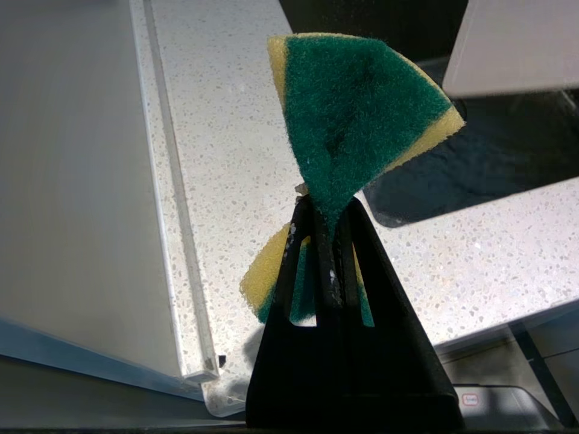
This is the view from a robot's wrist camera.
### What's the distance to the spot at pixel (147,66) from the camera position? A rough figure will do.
39 cm

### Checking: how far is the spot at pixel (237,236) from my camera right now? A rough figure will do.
34 cm

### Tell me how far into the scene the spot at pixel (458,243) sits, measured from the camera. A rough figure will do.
32 cm

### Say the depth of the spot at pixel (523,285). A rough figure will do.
30 cm

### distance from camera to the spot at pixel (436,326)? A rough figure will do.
29 cm

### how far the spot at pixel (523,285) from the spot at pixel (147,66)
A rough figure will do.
39 cm

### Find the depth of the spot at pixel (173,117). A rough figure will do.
41 cm

